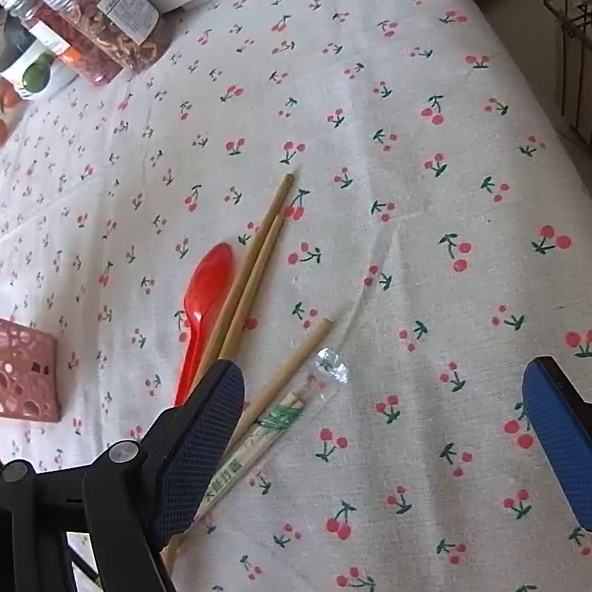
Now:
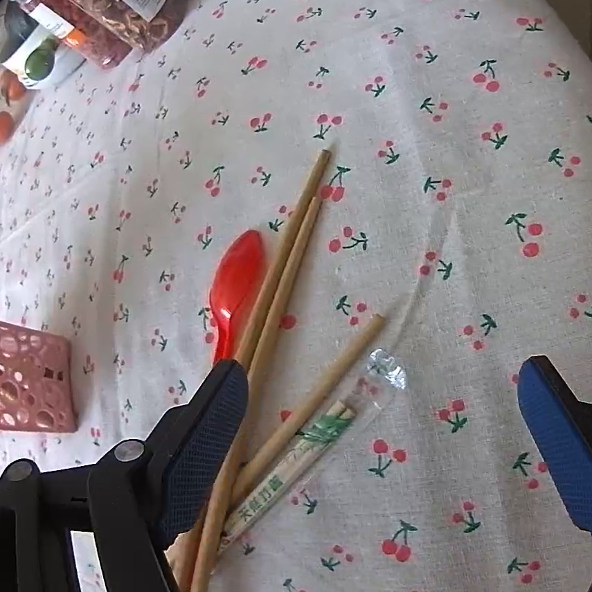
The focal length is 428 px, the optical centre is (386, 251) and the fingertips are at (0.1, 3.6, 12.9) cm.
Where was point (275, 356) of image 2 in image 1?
[238, 354]
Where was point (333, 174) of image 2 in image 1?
[295, 195]
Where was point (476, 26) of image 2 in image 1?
[429, 64]
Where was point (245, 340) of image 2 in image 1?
[213, 339]
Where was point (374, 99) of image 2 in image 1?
[334, 129]
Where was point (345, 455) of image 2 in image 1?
[296, 442]
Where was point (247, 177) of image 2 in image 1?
[221, 195]
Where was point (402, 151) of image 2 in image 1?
[355, 177]
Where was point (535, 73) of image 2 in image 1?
[477, 108]
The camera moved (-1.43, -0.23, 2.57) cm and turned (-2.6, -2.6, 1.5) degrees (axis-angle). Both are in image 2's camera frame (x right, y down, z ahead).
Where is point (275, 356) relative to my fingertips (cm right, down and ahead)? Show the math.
Match in image 1: (238, 354)
Lens distortion: too large to triangulate
Estimated depth: about 17.7 cm
Right of the camera: about -4.8 cm
Down from the camera: about 4.5 cm
Offset = (right, down, depth) - fingertips = (-4.8, 4.5, 17.7) - (0.1, 3.6, 12.9) = (-4.9, 0.9, 4.8) cm
Between the fingers? no
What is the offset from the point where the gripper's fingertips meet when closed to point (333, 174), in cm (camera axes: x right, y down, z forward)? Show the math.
Match in image 1: (295, 195)
Lens distortion: too large to triangulate
Estimated depth: about 19.3 cm
Right of the camera = (x - centre x) * depth / focal length = (333 - 386) * 19.3 / 428 = -2.4 cm
Down from the camera = (y - centre y) * depth / focal length = (174 - 251) * 19.3 / 428 = -3.5 cm
Offset = (right, down, depth) - fingertips = (-2.4, -3.5, 19.3) - (0.1, 3.6, 12.9) = (-2.5, -7.1, 6.4) cm
Between the fingers? no
